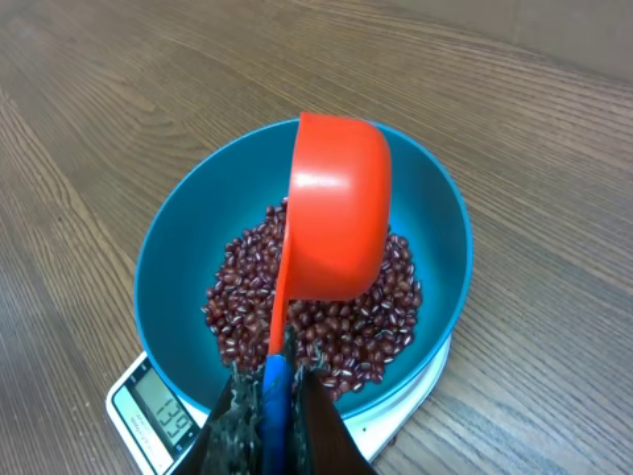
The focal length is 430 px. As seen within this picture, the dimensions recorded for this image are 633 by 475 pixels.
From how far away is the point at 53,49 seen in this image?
59.8cm

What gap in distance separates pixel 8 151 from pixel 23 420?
0.34 m

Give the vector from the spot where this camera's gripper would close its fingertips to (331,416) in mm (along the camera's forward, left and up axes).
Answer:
(-24, -9, 5)

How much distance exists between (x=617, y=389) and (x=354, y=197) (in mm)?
213

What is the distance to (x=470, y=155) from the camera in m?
0.34

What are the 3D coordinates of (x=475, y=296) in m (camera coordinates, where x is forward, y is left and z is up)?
(0.281, -0.101, -0.038)

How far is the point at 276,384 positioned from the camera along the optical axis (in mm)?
80

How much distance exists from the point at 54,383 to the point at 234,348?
17.7 centimetres

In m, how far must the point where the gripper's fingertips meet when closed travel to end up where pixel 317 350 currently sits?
0.14

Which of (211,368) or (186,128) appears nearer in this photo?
(211,368)

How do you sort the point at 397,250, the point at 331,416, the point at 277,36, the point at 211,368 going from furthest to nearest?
the point at 277,36 → the point at 397,250 → the point at 211,368 → the point at 331,416

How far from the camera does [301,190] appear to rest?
0.12 meters

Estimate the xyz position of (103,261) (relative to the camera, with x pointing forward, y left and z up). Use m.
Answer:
(0.364, 0.187, -0.021)

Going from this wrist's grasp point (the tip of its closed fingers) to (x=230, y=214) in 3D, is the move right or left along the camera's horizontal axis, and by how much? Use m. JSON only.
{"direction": "left", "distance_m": 0.050}

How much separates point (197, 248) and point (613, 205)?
0.27m

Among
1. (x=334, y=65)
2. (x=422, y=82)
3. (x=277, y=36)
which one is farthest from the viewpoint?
(x=277, y=36)

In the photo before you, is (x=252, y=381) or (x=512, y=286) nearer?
(x=252, y=381)

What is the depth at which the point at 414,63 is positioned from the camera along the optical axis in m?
0.41

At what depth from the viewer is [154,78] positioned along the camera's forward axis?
493 mm

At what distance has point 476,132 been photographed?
34.9 cm

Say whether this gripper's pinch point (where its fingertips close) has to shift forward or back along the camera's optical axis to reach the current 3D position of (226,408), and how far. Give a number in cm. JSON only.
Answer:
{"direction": "back", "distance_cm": 2.5}

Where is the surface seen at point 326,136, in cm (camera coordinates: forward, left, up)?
(12.7, -0.3, 3.0)

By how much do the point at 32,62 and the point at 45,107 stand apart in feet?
0.44

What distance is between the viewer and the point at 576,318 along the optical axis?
0.859 feet

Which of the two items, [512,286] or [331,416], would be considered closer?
[331,416]

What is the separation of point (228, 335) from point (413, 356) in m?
0.10

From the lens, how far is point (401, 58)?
0.41 metres
